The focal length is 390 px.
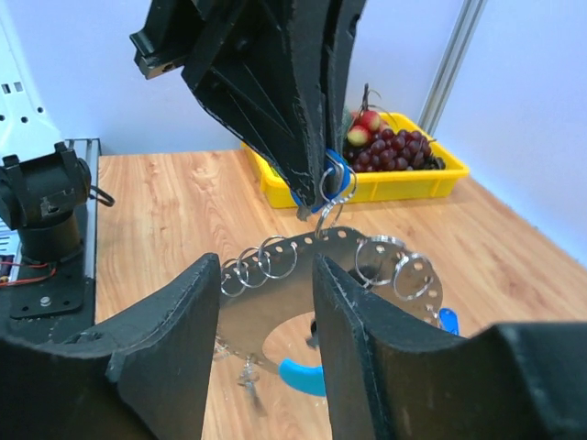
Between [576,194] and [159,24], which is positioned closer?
[159,24]

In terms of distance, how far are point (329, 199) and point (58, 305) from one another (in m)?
0.371

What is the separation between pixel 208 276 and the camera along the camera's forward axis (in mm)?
125

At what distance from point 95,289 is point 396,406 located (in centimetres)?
46.5

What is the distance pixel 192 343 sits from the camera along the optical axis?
3.91 inches

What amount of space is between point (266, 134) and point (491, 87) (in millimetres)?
765

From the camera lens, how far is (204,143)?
80.0cm

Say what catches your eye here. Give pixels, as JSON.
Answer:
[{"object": "hoop", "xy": [295, 260]}, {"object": "blue segment", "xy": [302, 378]}]

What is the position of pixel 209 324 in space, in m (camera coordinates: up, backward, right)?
(-0.034, -0.126, -0.027)

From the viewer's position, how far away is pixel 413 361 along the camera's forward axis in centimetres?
5.2

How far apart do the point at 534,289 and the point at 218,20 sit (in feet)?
1.966

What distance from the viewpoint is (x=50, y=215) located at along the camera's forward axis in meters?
0.399

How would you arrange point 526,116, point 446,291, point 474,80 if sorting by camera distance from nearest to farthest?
1. point 446,291
2. point 526,116
3. point 474,80

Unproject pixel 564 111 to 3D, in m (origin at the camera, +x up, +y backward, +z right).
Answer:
(0.180, -0.670, 0.446)

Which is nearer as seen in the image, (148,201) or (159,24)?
(159,24)

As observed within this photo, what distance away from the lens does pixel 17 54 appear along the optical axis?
1.140 feet

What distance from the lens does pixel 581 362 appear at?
0.111ft

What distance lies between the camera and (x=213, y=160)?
72.1 cm
